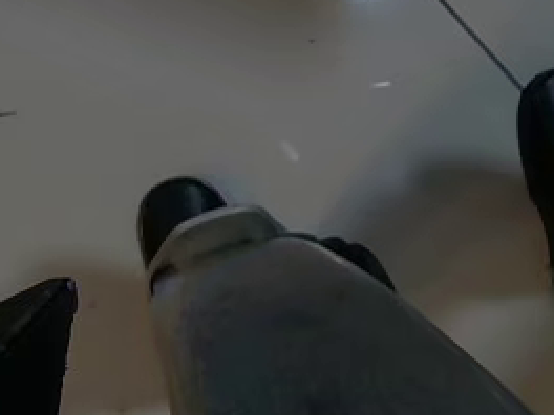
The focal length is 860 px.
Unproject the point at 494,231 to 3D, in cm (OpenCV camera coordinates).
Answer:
(16.3, 1.8, 64.5)

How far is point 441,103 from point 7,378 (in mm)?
569

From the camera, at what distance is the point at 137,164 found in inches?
24.03

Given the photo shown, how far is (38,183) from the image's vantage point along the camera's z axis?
607 mm

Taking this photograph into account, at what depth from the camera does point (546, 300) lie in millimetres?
655

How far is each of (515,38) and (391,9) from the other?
0.094m

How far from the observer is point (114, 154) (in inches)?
23.97

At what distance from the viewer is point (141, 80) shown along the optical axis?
1.986 ft

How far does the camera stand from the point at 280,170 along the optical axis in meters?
0.619

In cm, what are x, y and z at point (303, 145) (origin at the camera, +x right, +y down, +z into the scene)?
(1.9, -4.5, 62.0)

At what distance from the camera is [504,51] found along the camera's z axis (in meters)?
0.629

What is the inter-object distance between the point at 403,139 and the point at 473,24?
0.098m

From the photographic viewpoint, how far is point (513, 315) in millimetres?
652

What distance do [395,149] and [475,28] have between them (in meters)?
0.106

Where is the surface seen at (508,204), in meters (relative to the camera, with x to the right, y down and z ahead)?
(0.174, -0.002, 0.644)

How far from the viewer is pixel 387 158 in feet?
2.061

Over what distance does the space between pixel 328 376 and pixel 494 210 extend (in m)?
0.520

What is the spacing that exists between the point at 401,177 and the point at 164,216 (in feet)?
0.577
